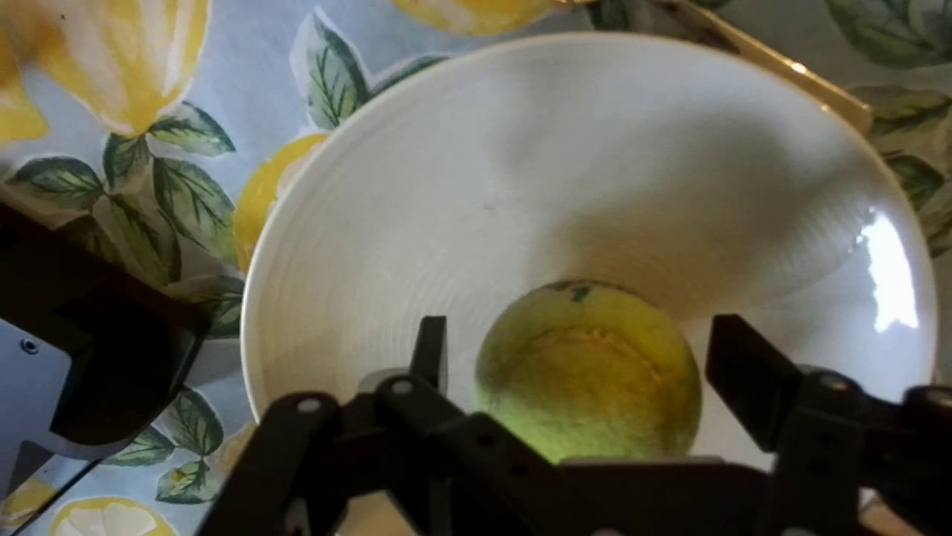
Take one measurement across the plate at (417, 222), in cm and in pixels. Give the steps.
Actual size ≈ 17.7 cm
Edge pixels: (264, 230), (910, 210)
Apparent size = √((910 − 264)² + (230 − 210)²) = 646 px
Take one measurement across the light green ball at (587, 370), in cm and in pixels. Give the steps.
Actual size ≈ 5.9 cm
Edge pixels: (475, 373), (697, 368)
Apparent size = √((697 − 475)² + (373 − 368)²) = 222 px
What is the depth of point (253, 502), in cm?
8.5
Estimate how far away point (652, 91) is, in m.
0.141
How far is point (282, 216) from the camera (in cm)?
15.7
